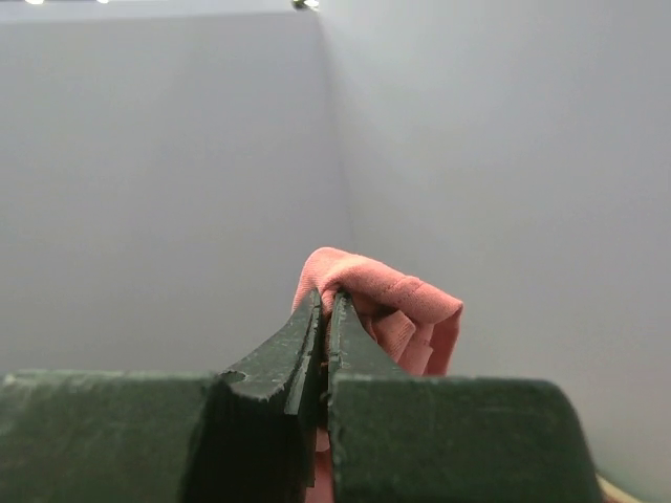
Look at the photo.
(1) Range to the spot at (69, 183)?
Options: 36 centimeters | 120 centimeters | 66 centimeters
Solution: 66 centimeters
(2) What's the distance to the spot at (223, 400) from the camera position?
Options: 2 centimeters | 4 centimeters
Solution: 4 centimeters
(3) Let me know the depth of the spot at (90, 184).
Options: 114 centimeters | 67 centimeters
Solution: 67 centimeters
(4) Distance between the spot at (606, 394) and the spot at (200, 370) please
Options: 71 centimeters | 722 centimeters | 334 centimeters | 155 centimeters
Solution: 71 centimeters
(5) Quick one: depth of the spot at (546, 249)?
Options: 63 centimeters | 29 centimeters
Solution: 63 centimeters
